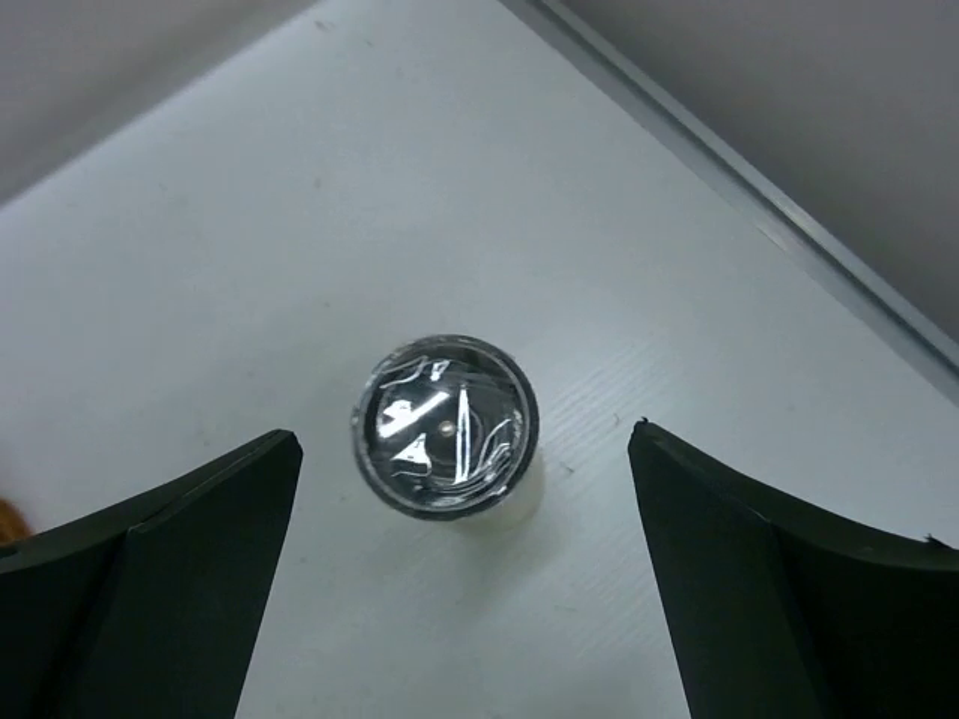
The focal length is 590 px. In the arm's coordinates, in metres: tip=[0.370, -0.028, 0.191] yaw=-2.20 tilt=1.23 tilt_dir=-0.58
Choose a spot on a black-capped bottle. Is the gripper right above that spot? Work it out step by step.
Black-capped bottle: at (445, 426)
Going straight down, the gripper lands at: (484, 470)
Gap right in the image ≈ -0.013 m
Gap up in the image ≈ 0.015 m
Image right, in the arm's axes = (cos(yaw), sin(yaw)) = (cos(-2.20), sin(-2.20)) = (-0.589, -0.808)
Image up, in the arm's axes = (-sin(yaw), cos(yaw)) = (0.808, -0.589)
Move = gap right × image right + gap up × image up = -0.013 × (-0.589, -0.808) + 0.015 × (0.808, -0.589) = (0.020, 0.002) m
Target = tip + move = (0.370, -0.028) + (0.020, 0.002) = (0.390, -0.026) m
Distance to move = √(0.020² + 0.002²) = 0.02010 m
Lined up (within 0.02 m)? 0.02010 ≥ 0.02, so no
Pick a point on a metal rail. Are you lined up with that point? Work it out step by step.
Metal rail: at (751, 195)
Going straight down, the gripper lands at: (484, 470)
Gap right in the image ≈ 0.149 m
Gap up in the image ≈ 0.189 m
Image right, in the arm's axes = (cos(yaw), sin(yaw)) = (cos(-2.20), sin(-2.20)) = (-0.589, -0.808)
Image up, in the arm's axes = (-sin(yaw), cos(yaw)) = (0.808, -0.589)
Move = gap right × image right + gap up × image up = 0.149 × (-0.589, -0.808) + 0.189 × (0.808, -0.589) = (0.065, -0.232) m
Target = tip + move = (0.370, -0.028) + (0.065, -0.232) = (0.435, -0.260) m
Distance to move = √(0.065² + (-0.232)²) = 0.241 m
Lined up (within 0.02 m)? 0.241 ≥ 0.02, so no
